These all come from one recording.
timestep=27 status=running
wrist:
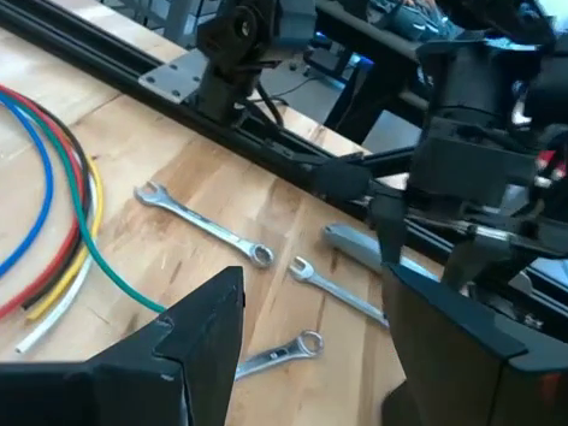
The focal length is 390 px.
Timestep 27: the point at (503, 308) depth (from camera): 430 mm.
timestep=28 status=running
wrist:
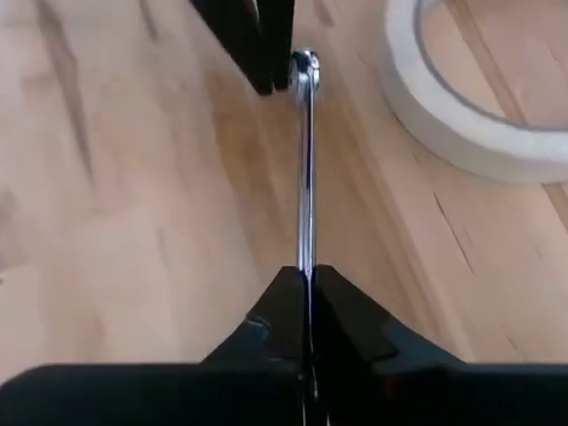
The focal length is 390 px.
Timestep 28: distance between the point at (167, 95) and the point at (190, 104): 11 mm.
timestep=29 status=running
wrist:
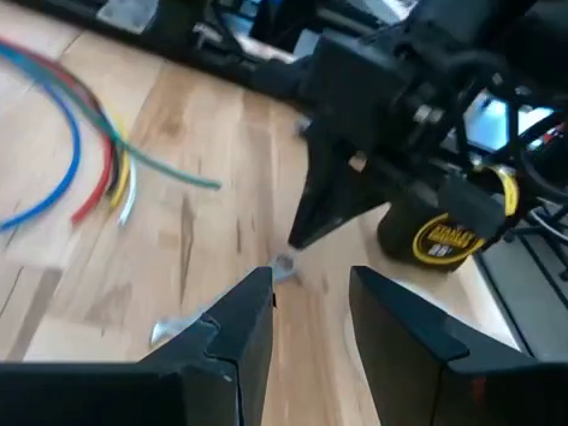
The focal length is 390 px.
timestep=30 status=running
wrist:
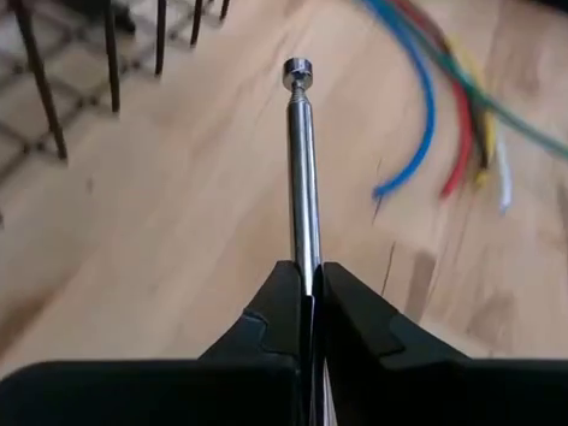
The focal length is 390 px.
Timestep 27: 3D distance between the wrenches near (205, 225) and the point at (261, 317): 92 mm.
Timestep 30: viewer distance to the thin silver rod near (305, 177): 112 mm.
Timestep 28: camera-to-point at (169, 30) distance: 162 mm.
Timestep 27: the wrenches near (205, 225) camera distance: 329 mm.
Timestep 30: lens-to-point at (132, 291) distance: 148 mm.
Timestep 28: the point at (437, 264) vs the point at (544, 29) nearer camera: The point at (437, 264).
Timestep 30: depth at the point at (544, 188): 221 mm.
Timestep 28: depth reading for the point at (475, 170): 132 mm.
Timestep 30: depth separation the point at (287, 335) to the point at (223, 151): 130 mm.
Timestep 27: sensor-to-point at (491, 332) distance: 68 mm.
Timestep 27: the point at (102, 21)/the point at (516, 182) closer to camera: The point at (516, 182).
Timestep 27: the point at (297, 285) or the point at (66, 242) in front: The point at (66, 242).
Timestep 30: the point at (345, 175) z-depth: 200 mm.
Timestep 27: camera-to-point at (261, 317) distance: 289 mm.
